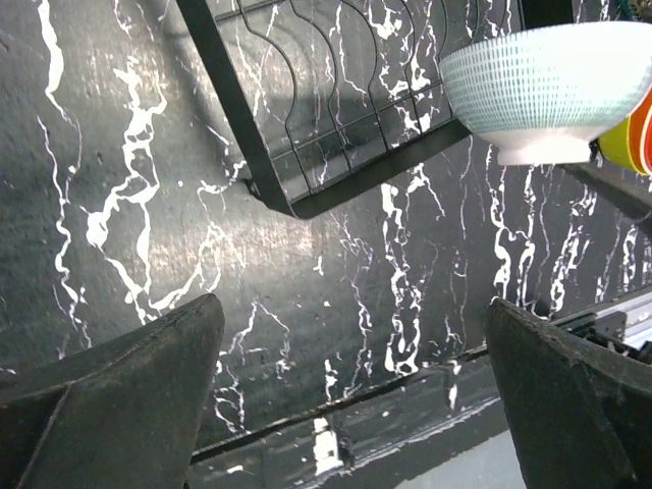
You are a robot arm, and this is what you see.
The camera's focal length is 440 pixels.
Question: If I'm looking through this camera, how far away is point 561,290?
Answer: I'd estimate 20.8 in.

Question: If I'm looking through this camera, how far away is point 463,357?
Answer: I'd estimate 18.5 in.

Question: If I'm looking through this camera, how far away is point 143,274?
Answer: I'd estimate 11.9 in.

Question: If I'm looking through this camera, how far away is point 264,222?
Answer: I'd estimate 13.1 in.

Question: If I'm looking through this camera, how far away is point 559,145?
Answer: I'd estimate 8.4 in.

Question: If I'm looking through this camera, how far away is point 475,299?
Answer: I'd estimate 18.0 in.

